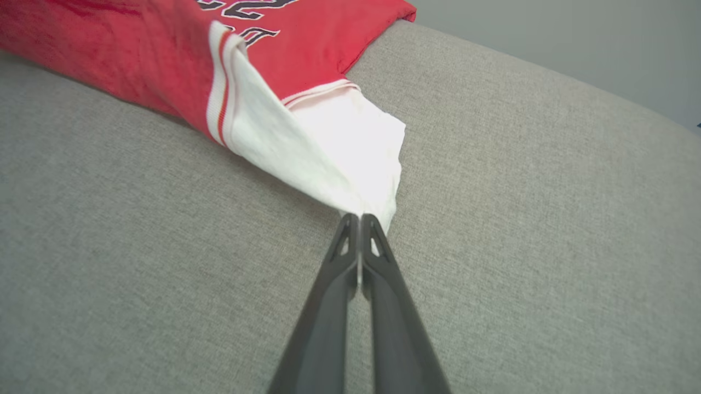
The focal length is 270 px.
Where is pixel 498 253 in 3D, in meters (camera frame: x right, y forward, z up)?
(0.090, 0.163, -0.035)

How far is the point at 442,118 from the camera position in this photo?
21.2 cm

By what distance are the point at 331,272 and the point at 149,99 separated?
0.198 m

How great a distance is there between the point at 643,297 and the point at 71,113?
1.352 ft

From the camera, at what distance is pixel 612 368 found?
140 millimetres

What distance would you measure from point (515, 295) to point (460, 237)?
0.143 feet

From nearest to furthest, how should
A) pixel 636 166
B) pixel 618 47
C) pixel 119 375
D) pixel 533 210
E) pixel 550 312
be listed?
pixel 119 375
pixel 550 312
pixel 533 210
pixel 636 166
pixel 618 47

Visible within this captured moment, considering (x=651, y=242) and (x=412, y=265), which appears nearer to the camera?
(x=412, y=265)

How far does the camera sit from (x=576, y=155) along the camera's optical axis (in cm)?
20.9

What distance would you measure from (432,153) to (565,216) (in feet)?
0.324

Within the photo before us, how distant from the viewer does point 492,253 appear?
6.41 inches

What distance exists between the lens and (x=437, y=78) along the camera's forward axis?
0.237 metres

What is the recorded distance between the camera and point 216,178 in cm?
17.2

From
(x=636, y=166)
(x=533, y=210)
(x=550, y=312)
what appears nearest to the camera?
(x=550, y=312)

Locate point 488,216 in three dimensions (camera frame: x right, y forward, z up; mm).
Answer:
(90, 174, -13)

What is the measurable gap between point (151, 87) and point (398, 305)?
20.2cm

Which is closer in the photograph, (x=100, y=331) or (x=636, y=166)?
(x=100, y=331)

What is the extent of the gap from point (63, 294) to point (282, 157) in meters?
0.145

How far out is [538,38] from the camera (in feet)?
1.327

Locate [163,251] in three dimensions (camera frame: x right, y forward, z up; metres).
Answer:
(-0.107, 0.153, -0.032)

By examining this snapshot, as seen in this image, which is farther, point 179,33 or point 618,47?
point 618,47

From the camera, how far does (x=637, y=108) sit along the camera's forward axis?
258 mm

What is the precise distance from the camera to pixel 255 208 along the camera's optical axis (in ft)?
0.542
